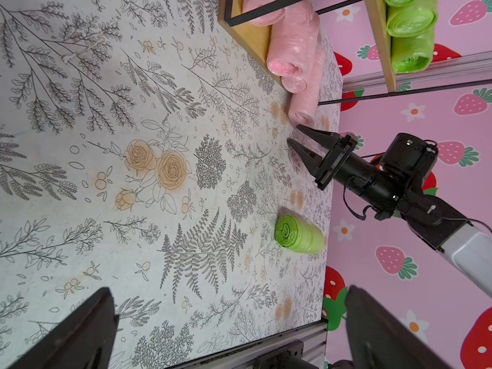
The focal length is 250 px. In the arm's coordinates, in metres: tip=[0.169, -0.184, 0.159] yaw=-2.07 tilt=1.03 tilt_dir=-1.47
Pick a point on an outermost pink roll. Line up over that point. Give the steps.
Outermost pink roll: pixel (305, 100)
Spot straight below the gripper: (70, 234)
Error right in the picture: about 0.359 m
Error up in the picture: about 0.156 m
Picture right, in the arm's axes = (cos(yaw), sin(yaw)) = (cos(-2.07), sin(-2.07)) = (-0.479, -0.878)
Picture up, in the arm's axes = (-sin(yaw), cos(yaw)) = (0.878, -0.479)
Move = error right * picture right + error up * picture up = 0.359 * (-0.479, -0.878) + 0.156 * (0.878, -0.479) = (-0.035, -0.390) m
Target = tip + move = (0.169, -0.184) + (-0.035, -0.390) = (0.134, -0.574) m
Length of the move = sqrt((-0.035)^2 + (-0.390)^2) = 0.392 m
Lined up before the move (within 0.02 m)? 0.392 >= 0.02, so no
